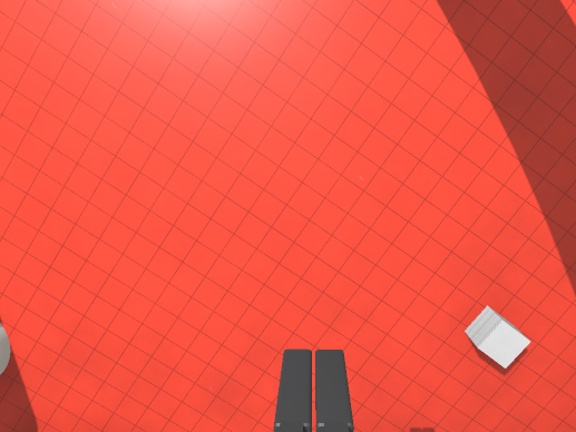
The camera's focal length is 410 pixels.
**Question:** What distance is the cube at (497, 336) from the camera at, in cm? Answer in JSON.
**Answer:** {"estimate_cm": 34.8}

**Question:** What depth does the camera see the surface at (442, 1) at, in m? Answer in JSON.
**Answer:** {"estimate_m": 0.331}

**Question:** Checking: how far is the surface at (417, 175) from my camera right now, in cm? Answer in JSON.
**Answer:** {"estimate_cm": 35.8}

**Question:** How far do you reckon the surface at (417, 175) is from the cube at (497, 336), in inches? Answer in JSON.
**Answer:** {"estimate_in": 6.1}

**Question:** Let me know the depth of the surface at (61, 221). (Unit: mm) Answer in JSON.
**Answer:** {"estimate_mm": 384}

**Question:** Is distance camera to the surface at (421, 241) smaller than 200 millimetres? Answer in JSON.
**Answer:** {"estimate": false}

